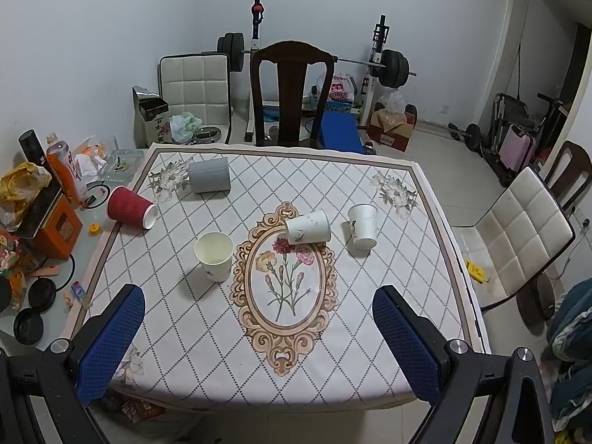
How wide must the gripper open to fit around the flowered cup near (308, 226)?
6.3 centimeters, roughly.

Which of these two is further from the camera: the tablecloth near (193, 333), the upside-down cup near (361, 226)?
The upside-down cup is more distant.

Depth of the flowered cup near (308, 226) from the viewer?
Estimated at 58.0 centimeters.

